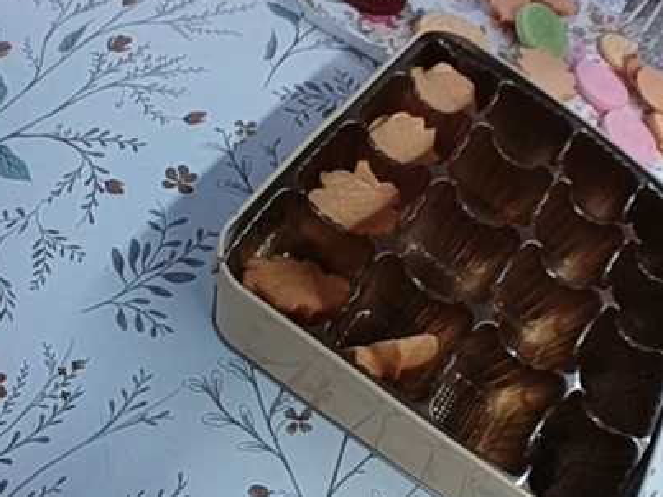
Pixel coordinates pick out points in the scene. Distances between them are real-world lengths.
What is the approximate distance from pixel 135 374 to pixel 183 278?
0.05 m

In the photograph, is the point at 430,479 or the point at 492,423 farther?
the point at 492,423

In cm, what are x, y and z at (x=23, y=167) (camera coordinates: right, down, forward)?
(-14.9, -4.2, 24.4)

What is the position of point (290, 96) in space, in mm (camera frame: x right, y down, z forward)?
(-22, -83, 297)

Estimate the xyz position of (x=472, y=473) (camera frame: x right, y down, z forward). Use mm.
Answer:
(49, 75, 175)

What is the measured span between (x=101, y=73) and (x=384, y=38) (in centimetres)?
17.0

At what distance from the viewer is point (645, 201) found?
10.05 inches

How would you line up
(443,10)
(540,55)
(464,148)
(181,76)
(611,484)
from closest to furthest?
1. (611,484)
2. (464,148)
3. (181,76)
4. (540,55)
5. (443,10)

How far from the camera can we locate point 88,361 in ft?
0.69

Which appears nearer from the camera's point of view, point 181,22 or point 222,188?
point 222,188

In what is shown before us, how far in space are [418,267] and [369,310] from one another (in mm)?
24

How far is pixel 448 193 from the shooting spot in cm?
21.8

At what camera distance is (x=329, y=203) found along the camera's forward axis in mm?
221

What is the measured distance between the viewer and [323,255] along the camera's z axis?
21.5 cm

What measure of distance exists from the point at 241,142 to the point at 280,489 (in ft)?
0.54

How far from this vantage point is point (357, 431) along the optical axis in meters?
0.21

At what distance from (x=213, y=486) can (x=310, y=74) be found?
22.2 cm

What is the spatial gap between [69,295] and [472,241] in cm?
16.9

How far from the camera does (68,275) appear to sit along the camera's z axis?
8.83 inches

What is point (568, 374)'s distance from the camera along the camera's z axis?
0.620ft

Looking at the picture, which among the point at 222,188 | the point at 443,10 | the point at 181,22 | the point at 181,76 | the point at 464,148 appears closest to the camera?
the point at 464,148

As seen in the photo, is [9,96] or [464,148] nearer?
[464,148]

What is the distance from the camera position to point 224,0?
32.7 centimetres
